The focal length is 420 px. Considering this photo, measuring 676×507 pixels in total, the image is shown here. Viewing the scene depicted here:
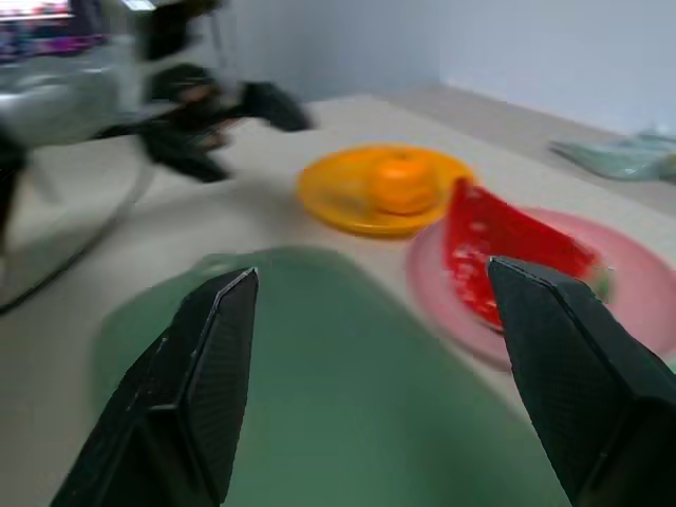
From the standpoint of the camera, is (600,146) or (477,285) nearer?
(477,285)

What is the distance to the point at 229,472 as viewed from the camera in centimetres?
7.4

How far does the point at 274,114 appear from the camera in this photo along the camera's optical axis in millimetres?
320

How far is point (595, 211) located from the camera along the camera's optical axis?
429 mm

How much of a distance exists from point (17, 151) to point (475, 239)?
1.106 feet

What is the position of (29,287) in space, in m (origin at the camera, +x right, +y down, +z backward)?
(-0.258, 0.030, -0.351)

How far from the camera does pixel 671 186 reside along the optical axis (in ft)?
1.550

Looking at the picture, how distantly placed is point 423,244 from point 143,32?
260 mm

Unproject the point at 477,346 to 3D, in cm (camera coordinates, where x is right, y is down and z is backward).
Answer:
(9.6, 6.2, -27.4)

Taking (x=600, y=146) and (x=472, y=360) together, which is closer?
(x=472, y=360)

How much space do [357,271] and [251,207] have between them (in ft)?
0.534

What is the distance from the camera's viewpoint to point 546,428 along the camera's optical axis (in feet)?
0.246

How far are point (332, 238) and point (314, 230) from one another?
23 millimetres

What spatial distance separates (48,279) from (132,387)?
0.370 meters

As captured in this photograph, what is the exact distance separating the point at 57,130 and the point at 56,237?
160 mm

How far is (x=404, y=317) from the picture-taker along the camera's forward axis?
308 mm

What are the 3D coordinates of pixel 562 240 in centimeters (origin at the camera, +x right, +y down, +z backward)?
(12.8, -0.7, -23.2)

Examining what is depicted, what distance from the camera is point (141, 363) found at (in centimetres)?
6.5

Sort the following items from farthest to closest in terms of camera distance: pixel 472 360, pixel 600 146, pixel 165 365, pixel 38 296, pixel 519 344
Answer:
pixel 600 146 → pixel 38 296 → pixel 472 360 → pixel 519 344 → pixel 165 365

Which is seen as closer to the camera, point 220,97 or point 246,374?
point 246,374

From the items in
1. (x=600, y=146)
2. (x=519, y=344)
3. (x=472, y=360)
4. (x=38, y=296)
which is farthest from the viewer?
(x=600, y=146)

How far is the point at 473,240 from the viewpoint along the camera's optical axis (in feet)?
0.973

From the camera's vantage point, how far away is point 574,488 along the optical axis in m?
0.068
